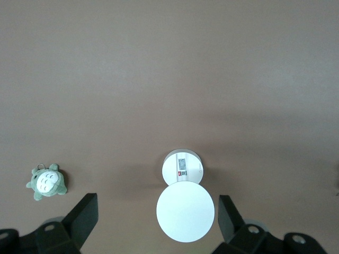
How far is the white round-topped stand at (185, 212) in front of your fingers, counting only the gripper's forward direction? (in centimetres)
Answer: 23.8 cm
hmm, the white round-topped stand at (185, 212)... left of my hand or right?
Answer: Right
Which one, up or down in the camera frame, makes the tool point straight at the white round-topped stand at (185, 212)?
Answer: Down
